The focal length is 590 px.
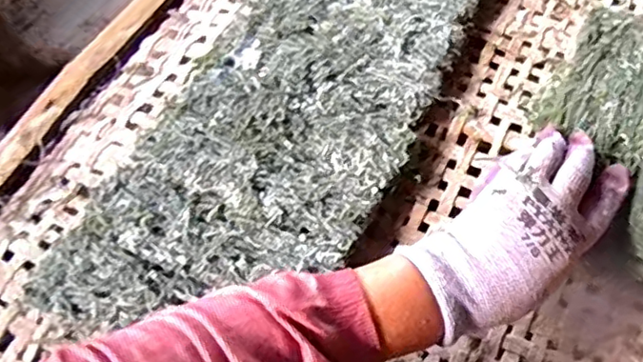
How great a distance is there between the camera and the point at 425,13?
569 mm

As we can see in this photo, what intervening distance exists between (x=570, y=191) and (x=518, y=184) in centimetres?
3.3

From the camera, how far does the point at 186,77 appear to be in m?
0.598

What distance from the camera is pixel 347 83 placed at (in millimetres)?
537

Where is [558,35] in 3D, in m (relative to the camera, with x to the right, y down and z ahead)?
(0.238, -0.145, 0.560)

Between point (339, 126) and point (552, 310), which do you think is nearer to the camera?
point (552, 310)

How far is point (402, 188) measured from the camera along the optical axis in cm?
48.4

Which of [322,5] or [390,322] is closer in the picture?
[390,322]

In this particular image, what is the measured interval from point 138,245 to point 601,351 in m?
0.362

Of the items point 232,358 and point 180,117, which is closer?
point 232,358

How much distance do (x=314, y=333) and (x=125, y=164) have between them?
28.6cm

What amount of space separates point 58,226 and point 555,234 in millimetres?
412

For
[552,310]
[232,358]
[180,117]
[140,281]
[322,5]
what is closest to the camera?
[232,358]

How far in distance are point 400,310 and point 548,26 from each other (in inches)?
14.83

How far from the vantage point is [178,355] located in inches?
12.02

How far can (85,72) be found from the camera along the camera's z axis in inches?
24.77

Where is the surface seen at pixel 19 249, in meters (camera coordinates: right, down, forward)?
(-0.239, 0.057, 0.543)

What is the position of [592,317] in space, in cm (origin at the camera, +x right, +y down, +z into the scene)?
(20.5, 10.4, 41.8)

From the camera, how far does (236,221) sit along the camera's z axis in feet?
1.599

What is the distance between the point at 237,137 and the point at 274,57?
0.093 metres

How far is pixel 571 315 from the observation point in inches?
16.64

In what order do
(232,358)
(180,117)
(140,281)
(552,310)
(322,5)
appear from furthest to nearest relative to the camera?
(322,5) → (180,117) → (140,281) → (552,310) → (232,358)

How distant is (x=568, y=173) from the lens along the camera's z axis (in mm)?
353
